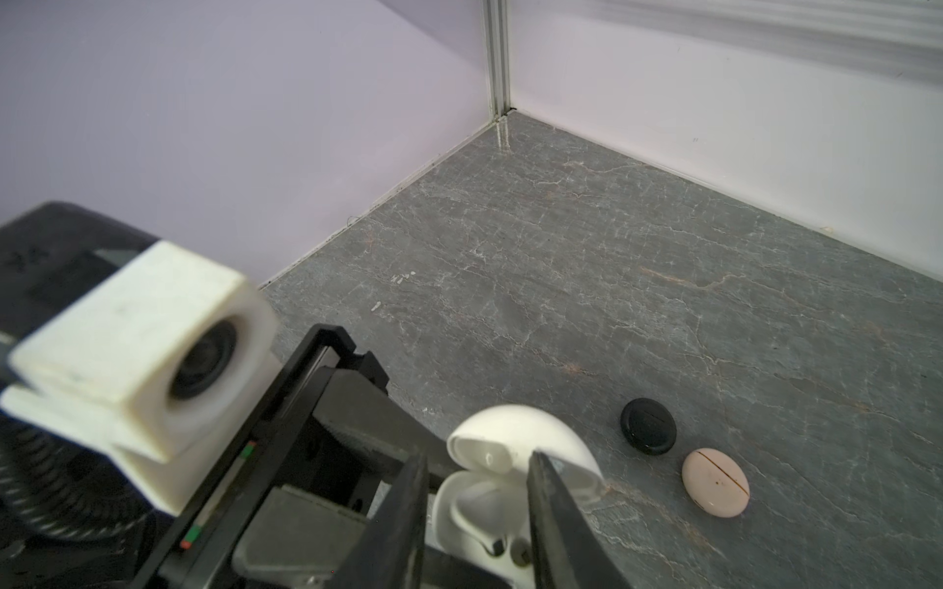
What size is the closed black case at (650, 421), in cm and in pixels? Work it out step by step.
Real size ≈ 4.8 cm
Opposite edges: (635, 448), (661, 404)
Size in the image = √((661 - 635)² + (448 - 404)²) = 51 px
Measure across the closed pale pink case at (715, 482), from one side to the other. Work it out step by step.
Real size ≈ 4.9 cm
Opposite edges: (696, 502), (735, 463)
Size in the image = √((735 - 696)² + (502 - 463)²) = 55 px
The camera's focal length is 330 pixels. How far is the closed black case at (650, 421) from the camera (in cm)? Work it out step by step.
Distance = focal length × real size / size in the image = 330 × 4.8 / 51 = 31.1 cm
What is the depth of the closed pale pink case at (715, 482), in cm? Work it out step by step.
Distance = focal length × real size / size in the image = 330 × 4.9 / 55 = 29.4 cm
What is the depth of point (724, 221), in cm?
47.1
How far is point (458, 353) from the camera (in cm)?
40.9
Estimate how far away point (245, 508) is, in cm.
10.2
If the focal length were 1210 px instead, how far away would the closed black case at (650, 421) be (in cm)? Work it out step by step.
Distance = focal length × real size / size in the image = 1210 × 4.8 / 51 = 113.9 cm
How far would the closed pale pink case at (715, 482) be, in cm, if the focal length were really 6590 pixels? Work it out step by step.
Distance = focal length × real size / size in the image = 6590 × 4.9 / 55 = 587.1 cm
